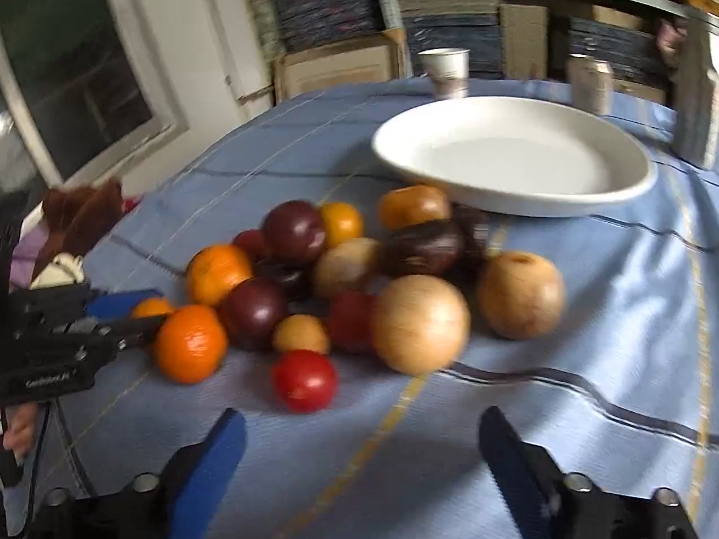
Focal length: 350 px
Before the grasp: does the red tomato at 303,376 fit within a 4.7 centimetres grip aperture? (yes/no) yes
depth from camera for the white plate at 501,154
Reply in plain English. That's 28.4 centimetres.
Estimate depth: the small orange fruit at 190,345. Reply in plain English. Around 16.7 centimetres.
